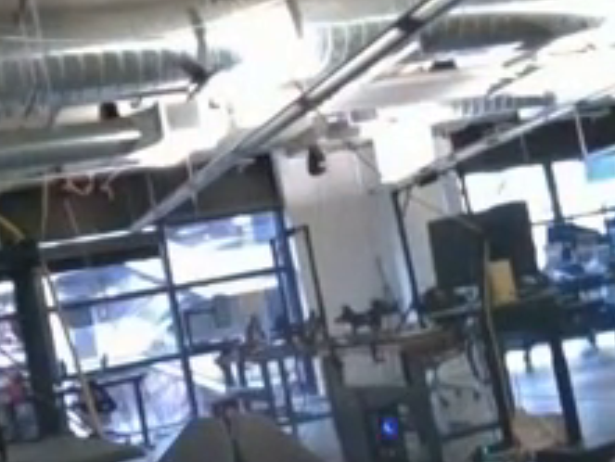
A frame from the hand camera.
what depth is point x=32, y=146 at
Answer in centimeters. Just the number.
535
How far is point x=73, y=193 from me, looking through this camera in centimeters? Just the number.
552
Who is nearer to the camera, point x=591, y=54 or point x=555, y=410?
point x=555, y=410
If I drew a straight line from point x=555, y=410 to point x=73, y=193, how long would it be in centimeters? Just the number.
302
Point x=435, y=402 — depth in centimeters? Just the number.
516
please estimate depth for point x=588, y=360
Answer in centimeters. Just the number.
533
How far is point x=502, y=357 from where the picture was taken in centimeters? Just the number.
489
